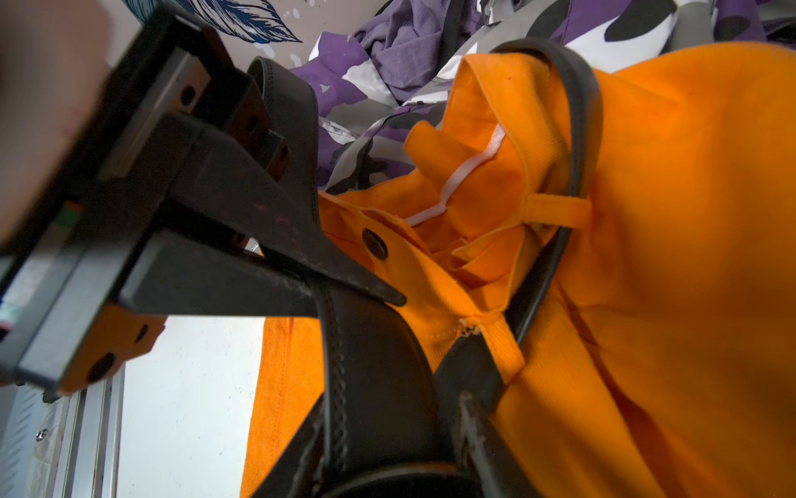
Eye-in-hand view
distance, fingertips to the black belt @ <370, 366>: 3 cm
